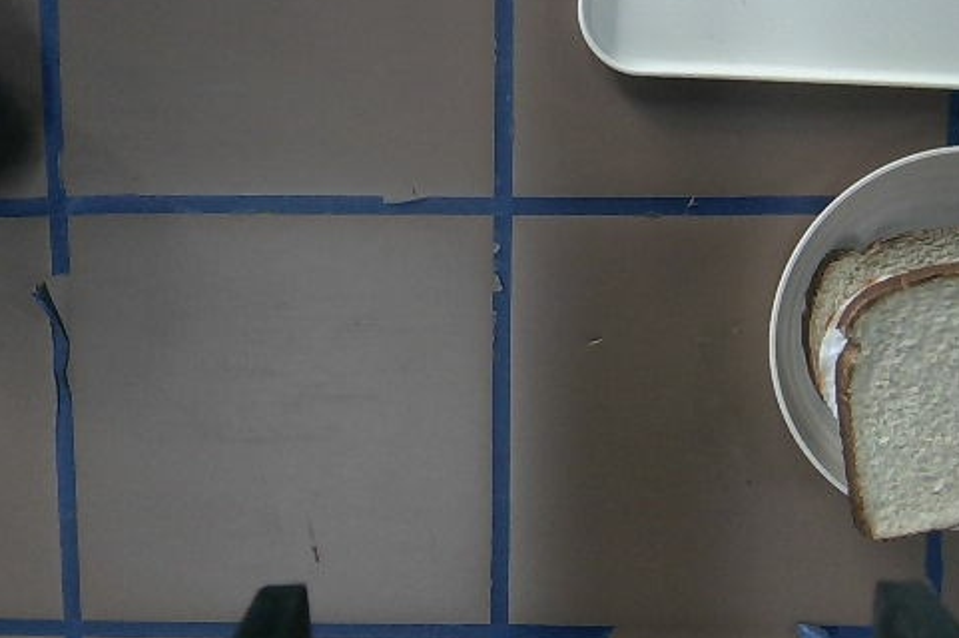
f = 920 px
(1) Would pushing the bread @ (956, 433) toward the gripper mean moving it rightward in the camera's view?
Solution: No.
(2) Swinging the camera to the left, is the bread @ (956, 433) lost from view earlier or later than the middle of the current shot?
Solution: Earlier.
